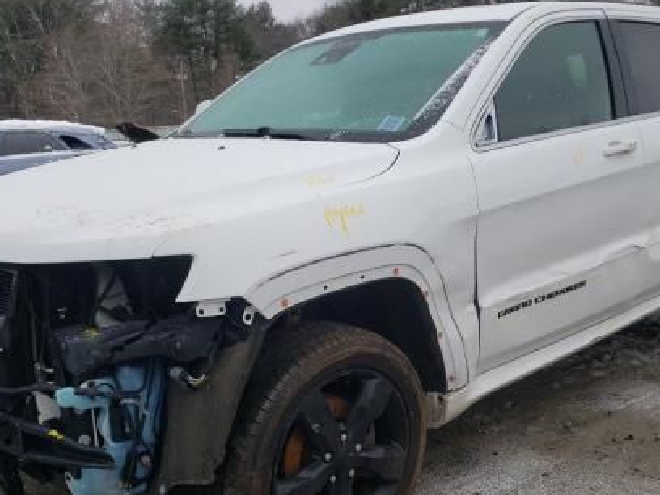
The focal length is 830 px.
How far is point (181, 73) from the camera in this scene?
43.3 meters

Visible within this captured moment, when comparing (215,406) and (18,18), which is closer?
(215,406)

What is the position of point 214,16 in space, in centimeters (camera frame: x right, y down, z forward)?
(-616, -1228, 4540)

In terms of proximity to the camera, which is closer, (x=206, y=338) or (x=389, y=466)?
(x=206, y=338)

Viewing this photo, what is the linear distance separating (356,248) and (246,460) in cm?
74

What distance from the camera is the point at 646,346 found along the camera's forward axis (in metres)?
5.13

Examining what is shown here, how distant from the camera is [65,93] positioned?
3705cm

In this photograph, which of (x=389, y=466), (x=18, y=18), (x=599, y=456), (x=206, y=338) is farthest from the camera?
(x=18, y=18)

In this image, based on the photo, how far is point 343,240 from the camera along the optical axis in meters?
2.61

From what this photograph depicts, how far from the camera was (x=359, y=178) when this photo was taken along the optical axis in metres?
2.76

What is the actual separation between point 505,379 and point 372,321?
625 millimetres

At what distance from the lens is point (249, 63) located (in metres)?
45.1

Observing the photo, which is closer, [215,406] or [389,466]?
[215,406]

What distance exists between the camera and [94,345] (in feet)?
7.52

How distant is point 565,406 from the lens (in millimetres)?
4185

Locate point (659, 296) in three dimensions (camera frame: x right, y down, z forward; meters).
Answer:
(1.70, 0.25, 4.25)

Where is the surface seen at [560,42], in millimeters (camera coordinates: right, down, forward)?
(1011, -895, 3682)

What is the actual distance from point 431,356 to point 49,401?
51.7 inches

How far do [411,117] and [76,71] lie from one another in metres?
36.2

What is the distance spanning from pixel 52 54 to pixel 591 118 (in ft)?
127

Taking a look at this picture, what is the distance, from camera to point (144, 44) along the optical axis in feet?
139

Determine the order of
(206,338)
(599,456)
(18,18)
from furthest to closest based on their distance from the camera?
(18,18) → (599,456) → (206,338)

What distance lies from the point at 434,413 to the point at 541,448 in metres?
0.87
